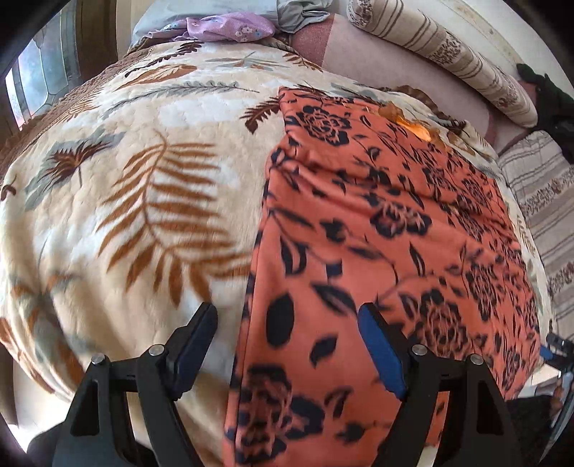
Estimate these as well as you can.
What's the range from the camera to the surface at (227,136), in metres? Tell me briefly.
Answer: 0.202 meters or so.
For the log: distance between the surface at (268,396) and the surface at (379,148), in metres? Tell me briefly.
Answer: I get 0.256 meters.
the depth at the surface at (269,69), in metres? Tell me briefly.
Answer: The surface at (269,69) sits about 0.347 meters away.
